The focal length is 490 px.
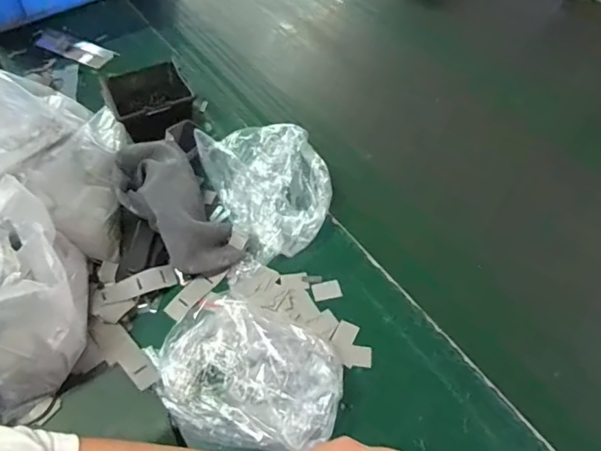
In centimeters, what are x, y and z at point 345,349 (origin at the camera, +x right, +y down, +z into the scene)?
(4.9, 13.5, 53.0)

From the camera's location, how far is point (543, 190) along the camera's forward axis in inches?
49.88

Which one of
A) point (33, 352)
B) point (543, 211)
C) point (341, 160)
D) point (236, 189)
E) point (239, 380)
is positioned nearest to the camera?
point (33, 352)

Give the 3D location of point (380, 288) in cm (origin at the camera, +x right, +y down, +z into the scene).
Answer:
(9.4, 7.4, 58.1)

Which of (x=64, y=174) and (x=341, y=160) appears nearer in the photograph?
(x=64, y=174)

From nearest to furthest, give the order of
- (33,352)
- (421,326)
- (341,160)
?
(33,352) → (421,326) → (341,160)

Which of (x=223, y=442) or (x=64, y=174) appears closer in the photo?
(x=223, y=442)

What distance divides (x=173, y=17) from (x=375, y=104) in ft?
1.883

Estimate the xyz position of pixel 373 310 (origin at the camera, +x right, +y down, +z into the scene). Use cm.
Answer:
(8.3, 9.8, 56.3)

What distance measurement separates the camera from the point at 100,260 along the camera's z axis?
57.5 cm

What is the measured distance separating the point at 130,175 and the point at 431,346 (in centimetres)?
40.5

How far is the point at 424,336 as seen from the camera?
21.66 inches

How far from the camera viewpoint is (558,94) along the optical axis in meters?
1.200

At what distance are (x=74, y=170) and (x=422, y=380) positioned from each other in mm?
465

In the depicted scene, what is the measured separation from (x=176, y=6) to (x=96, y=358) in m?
0.763

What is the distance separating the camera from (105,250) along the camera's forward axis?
1.877 feet

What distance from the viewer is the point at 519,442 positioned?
1.560ft

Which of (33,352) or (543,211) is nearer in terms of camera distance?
(33,352)

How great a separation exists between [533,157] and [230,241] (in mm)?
968

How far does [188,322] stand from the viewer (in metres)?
0.513

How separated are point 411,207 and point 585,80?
51.0 cm

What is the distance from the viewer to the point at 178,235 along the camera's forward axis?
555mm

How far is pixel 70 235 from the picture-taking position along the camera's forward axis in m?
0.530
